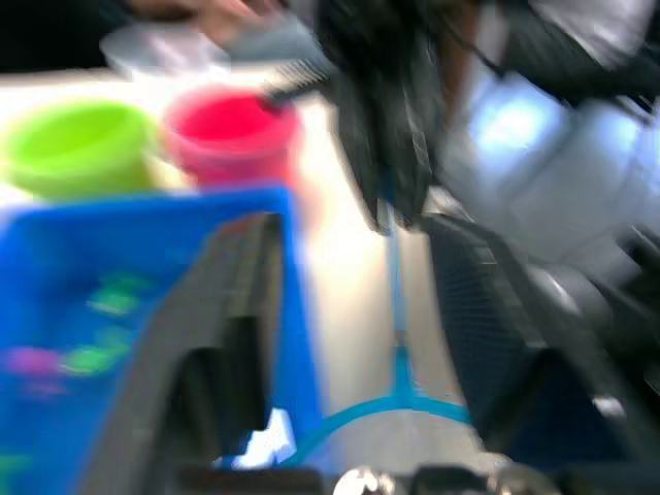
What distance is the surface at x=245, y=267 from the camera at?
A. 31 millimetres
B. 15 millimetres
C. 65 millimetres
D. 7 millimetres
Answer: C. 65 millimetres
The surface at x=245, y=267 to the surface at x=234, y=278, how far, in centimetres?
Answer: 0.3 centimetres
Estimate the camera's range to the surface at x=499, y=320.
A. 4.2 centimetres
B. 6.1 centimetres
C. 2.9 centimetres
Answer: B. 6.1 centimetres
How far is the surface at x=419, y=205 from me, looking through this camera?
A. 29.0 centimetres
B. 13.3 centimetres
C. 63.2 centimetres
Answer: B. 13.3 centimetres
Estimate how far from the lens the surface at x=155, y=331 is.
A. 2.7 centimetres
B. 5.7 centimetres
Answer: B. 5.7 centimetres
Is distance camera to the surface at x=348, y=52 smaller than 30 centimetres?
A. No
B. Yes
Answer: B. Yes
